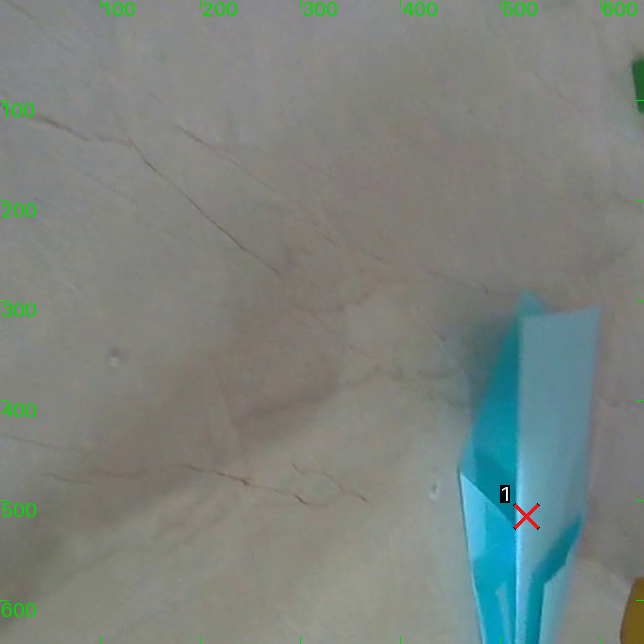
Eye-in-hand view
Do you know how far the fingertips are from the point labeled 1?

The gap is 0.177 meters.

